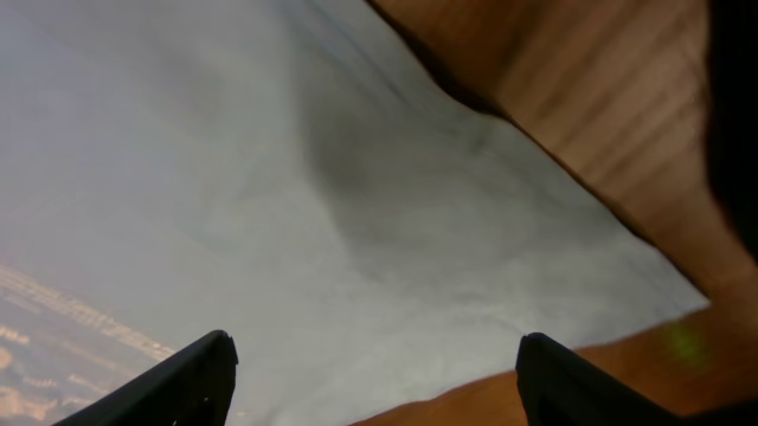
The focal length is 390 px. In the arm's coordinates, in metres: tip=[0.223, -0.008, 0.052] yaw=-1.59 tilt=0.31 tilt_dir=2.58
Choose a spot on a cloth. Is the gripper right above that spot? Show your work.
Cloth: pixel (258, 191)
Where the gripper would land: (403, 201)
Gap right in the picture ≈ -0.056 m
Gap up in the picture ≈ -0.002 m
Picture right, in the arm's axes = (cos(yaw), sin(yaw)) = (cos(-1.59), sin(-1.59)) = (-0.019, -1.000)
Picture up, in the arm's axes = (-sin(yaw), cos(yaw)) = (1.000, -0.019)
Move = gap right * picture right + gap up * picture up = -0.056 * (-0.019, -1.000) + (-0.002) * (1.000, -0.019) = (-0.001, 0.056) m
Target = tip + move = (0.223, -0.008) + (-0.001, 0.056) = (0.222, 0.048) m
Distance to move = sqrt((-0.001)^2 + 0.056^2) = 0.056 m
Lined up (within 0.02 m)? 0.056 >= 0.02, so no
